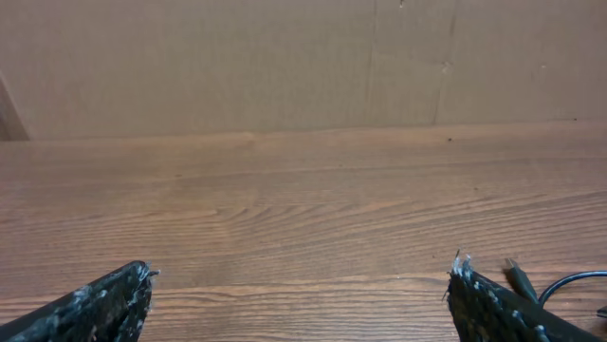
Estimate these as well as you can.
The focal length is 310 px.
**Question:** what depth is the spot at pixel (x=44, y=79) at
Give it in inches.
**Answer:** Somewhere near 21.8 inches.

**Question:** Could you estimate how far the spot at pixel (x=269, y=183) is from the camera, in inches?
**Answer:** That's 17.8 inches.

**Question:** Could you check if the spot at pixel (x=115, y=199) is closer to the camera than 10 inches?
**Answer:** no

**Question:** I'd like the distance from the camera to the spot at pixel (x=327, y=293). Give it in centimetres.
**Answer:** The camera is 28.9 centimetres from the spot at pixel (x=327, y=293).

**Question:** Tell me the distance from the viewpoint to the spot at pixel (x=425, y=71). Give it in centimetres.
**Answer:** Roughly 58.6 centimetres.

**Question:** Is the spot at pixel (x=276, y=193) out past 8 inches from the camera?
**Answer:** yes

